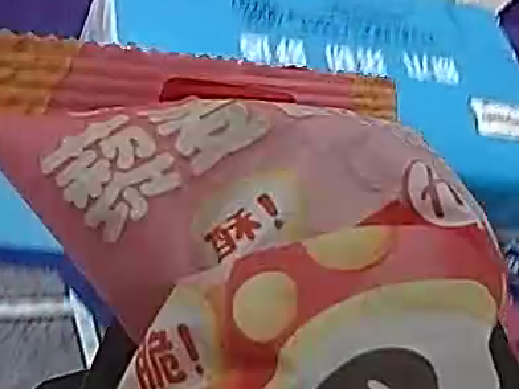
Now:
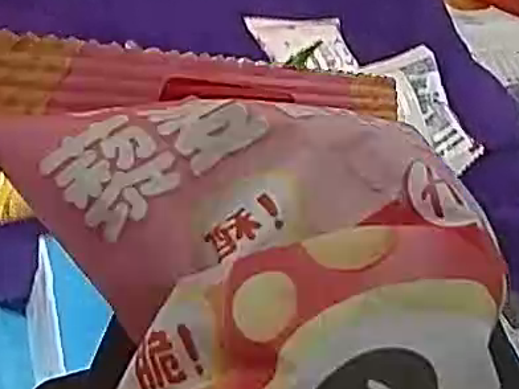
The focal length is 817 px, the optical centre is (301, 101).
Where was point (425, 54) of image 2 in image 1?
out of view
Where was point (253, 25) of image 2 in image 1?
out of view
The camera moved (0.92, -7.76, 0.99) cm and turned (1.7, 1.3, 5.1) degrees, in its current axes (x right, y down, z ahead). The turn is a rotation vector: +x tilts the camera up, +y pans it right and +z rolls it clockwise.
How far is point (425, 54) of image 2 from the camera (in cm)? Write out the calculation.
Match in image 1: out of view, so can't triangulate
Estimated depth ≈ 41.6 cm
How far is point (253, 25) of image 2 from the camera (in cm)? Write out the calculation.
Match in image 1: out of view, so can't triangulate
Estimated depth ≈ 42.6 cm
